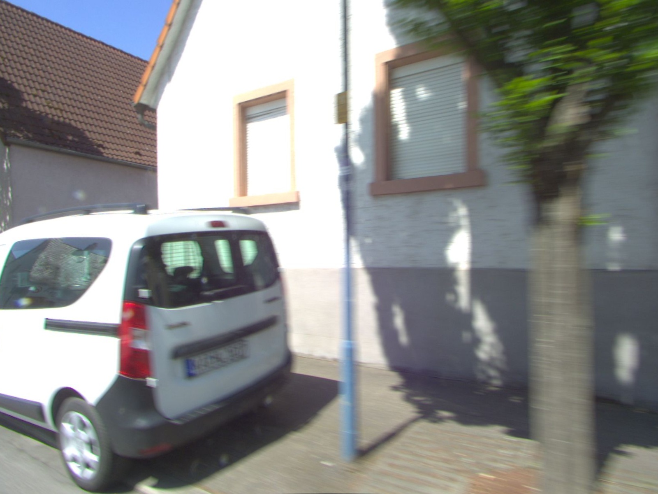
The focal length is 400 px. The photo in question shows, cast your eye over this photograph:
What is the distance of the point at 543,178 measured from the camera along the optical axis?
2.05m

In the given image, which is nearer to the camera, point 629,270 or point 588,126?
point 588,126

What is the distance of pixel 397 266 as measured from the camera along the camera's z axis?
4.71 metres

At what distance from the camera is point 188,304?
255 centimetres

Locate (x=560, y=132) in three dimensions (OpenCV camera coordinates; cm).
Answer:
(116, -55, 203)

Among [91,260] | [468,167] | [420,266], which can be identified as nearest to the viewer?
[91,260]

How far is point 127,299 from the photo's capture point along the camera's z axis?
2.32 metres

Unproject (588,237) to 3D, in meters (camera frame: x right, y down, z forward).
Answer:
(1.34, -0.05, 2.09)

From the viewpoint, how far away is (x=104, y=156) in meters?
12.0

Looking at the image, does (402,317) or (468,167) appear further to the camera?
(402,317)

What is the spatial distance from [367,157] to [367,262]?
3.98 ft

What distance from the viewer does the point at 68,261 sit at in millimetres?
2816

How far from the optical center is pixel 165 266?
2.52 m

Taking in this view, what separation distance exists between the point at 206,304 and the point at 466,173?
307 centimetres

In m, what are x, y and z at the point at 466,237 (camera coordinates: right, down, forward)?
(1.46, -0.09, 4.29)

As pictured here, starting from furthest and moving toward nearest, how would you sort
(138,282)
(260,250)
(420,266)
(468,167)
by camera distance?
(420,266) > (468,167) > (260,250) > (138,282)

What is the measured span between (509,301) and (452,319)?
596 millimetres

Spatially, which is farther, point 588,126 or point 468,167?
point 468,167

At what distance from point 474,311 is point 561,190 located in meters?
2.36

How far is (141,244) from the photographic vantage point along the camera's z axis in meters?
2.49

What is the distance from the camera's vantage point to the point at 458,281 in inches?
169

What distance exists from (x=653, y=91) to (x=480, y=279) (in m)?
2.50

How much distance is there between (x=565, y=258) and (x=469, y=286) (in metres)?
2.21
